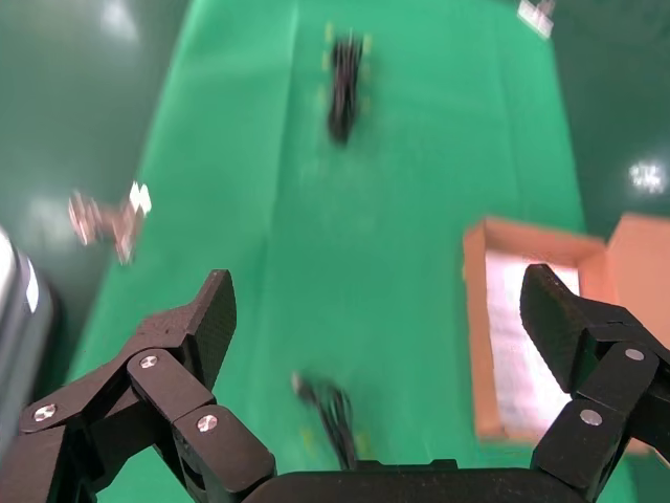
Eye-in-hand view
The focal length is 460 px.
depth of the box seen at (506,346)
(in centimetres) 54.0 cm.
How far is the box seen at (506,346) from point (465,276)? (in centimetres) 9.8 cm.
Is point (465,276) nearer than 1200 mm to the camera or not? Yes.
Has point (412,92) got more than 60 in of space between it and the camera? No.
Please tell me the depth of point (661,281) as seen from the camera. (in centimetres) 57.1 cm.
